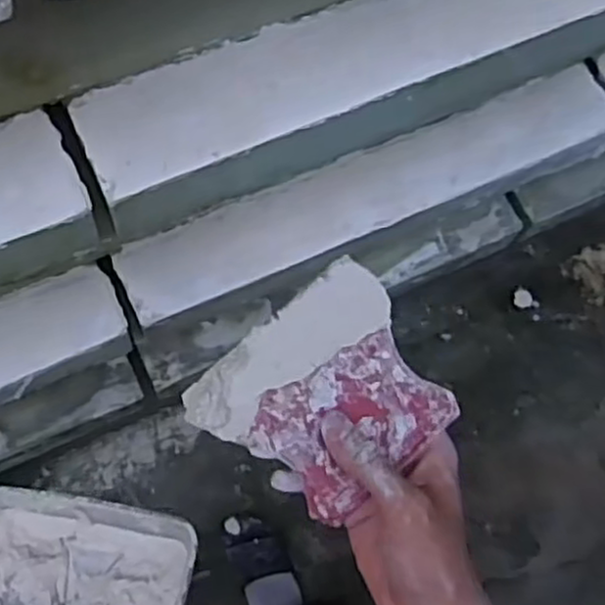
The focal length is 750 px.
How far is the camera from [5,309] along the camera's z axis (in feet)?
2.553

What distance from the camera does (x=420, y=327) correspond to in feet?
5.492

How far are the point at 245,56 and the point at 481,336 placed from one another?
48.97 inches

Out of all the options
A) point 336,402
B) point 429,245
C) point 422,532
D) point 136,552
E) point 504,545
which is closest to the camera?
point 422,532

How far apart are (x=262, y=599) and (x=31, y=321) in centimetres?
85.1

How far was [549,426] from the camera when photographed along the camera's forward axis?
1.681m

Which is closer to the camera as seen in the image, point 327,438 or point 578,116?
point 327,438

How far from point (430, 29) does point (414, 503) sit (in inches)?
14.90

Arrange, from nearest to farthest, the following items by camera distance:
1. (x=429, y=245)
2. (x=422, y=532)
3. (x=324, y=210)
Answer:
1. (x=422, y=532)
2. (x=324, y=210)
3. (x=429, y=245)

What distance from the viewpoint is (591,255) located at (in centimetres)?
178.7

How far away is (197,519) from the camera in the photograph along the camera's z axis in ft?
4.883

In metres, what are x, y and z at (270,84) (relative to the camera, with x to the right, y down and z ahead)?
(-0.024, -0.160, 0.561)

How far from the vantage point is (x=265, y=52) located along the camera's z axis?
56.7 cm

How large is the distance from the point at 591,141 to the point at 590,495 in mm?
952

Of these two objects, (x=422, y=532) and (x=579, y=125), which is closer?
(x=422, y=532)

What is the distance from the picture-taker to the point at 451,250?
1173 mm

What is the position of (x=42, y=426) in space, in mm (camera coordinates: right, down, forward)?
(-358, 171, 1008)

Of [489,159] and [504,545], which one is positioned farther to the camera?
[504,545]

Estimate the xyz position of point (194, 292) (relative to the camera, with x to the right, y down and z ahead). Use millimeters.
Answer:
(-116, -11, 801)

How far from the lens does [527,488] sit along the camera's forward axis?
1605 mm

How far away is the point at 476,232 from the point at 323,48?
2.149ft

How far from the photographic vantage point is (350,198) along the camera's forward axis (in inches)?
33.87

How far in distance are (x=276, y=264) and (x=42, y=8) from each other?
414 millimetres
